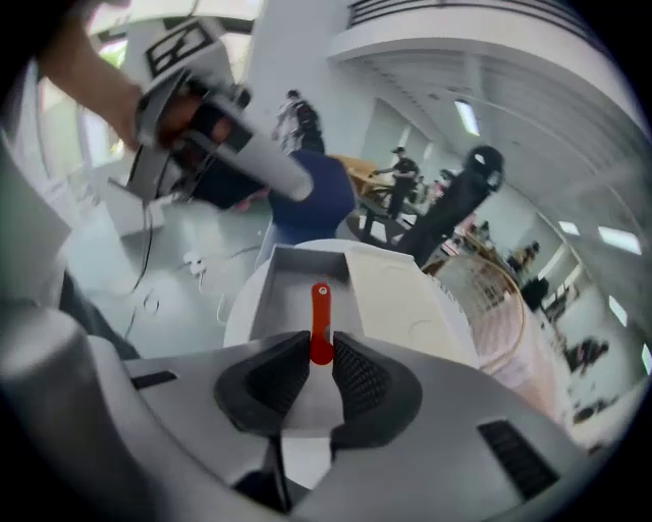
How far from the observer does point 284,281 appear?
253 millimetres

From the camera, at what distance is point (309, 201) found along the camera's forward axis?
2.381 feet

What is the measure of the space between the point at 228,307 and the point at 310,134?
5.353 ft

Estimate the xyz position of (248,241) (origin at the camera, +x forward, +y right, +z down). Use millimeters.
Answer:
(1247, -664, -143)

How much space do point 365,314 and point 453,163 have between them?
17.050 ft

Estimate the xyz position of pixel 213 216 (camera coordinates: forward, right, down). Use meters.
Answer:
(1.374, -1.164, -0.429)

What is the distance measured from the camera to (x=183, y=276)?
31.89 inches

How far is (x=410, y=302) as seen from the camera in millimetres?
196

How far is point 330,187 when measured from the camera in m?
0.70

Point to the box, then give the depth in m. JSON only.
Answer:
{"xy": [294, 277], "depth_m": 0.264}

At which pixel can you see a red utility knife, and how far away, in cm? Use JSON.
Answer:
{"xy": [320, 312], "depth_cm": 11.0}

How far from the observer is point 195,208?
1.40 meters

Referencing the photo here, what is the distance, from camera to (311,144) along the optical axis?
131.7 cm

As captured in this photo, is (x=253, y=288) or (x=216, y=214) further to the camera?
(x=216, y=214)

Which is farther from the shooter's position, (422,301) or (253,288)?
(253,288)

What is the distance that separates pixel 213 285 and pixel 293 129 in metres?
1.56

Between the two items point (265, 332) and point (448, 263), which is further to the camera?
point (448, 263)

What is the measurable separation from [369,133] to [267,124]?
208.7 centimetres

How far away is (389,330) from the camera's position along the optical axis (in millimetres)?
158
